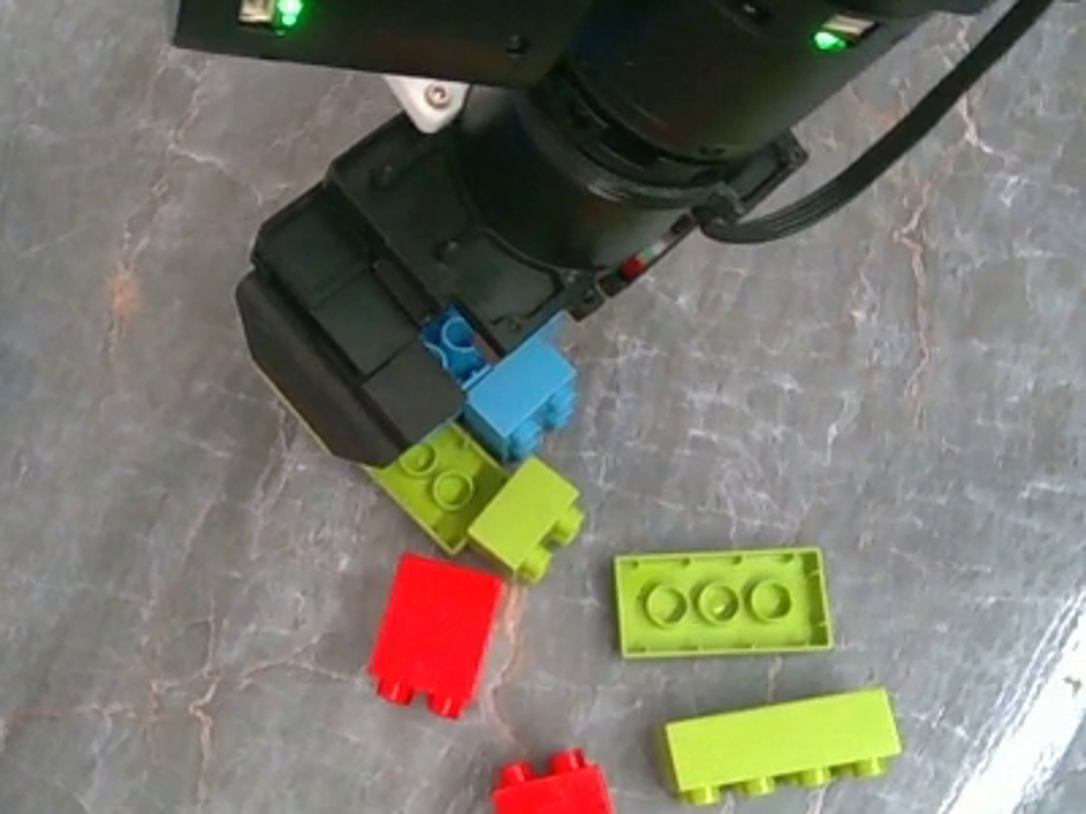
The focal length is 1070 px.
Prompt: Would shifting the blue brick at pixel (x=519, y=389) to the left, in the camera's view, reduce its clearance from the long lime brick at pixel (x=783, y=744)?
Response: No.

Prompt: If the photo is flipped horizontally, on which side of the smaller red brick at pixel (x=555, y=804) would the long lime brick at pixel (x=783, y=744) appear: left or right?
Response: Left.

Prompt: Treating the image as a 2D array with row 0 at the bottom, is the small lime brick at pixel (x=438, y=478) in a higher-numbered row than the smaller red brick at pixel (x=555, y=804)?
Response: Yes.

Prompt: If this picture were rotated 90 degrees counterclockwise, which of the long lime brick at pixel (x=783, y=744) or the small lime brick at pixel (x=438, y=478) would be further left?
Response: The small lime brick.

